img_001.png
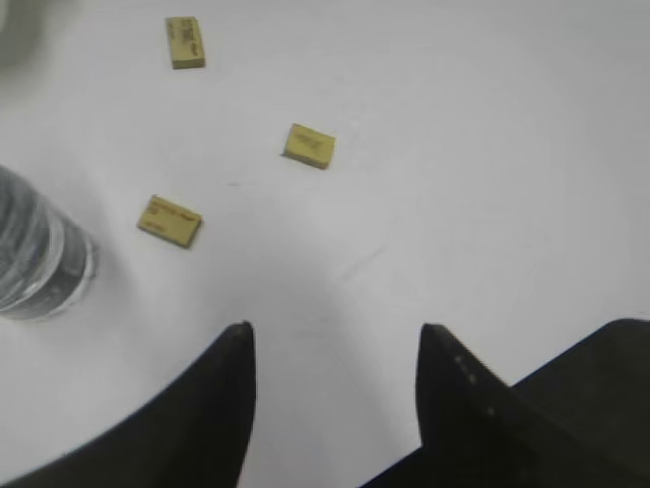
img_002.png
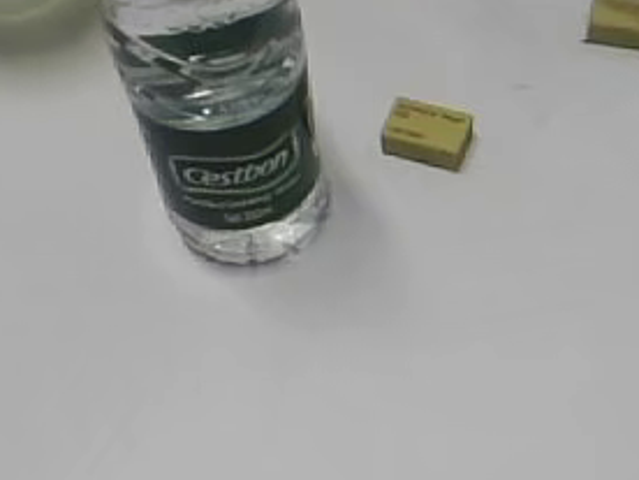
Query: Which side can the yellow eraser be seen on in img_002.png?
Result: Right.
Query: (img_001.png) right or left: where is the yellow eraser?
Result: Left.
